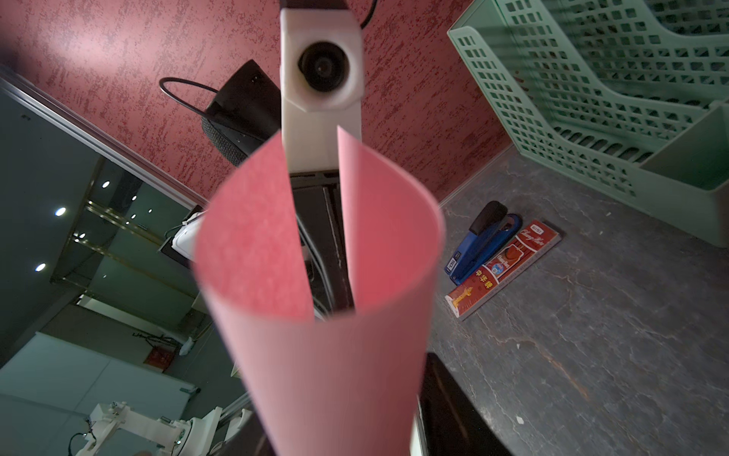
Operator: Looking at this image, which object is closer to the gripper's fingertips: the blue stapler or the paper seen at (315, 418)?
Robot: paper
Operator: Toward the red narrow box seen at (537, 238): does the paper seen at (315, 418) go closer to the camera or farther from the camera?
Robot: farther
Operator: The red narrow box seen at (537, 238) to the right of the gripper?
Robot: Yes.
